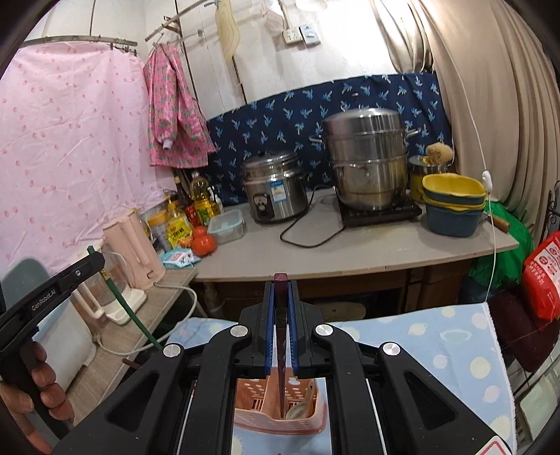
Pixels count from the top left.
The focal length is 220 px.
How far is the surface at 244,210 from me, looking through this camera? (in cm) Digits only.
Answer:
111.8
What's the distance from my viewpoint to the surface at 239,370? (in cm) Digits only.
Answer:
6.2
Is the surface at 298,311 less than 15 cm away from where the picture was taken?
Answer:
yes
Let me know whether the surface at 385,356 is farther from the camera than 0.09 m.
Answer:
no
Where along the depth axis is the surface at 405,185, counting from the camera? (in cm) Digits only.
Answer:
63.7
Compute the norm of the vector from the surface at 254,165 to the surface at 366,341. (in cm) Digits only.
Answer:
67.3
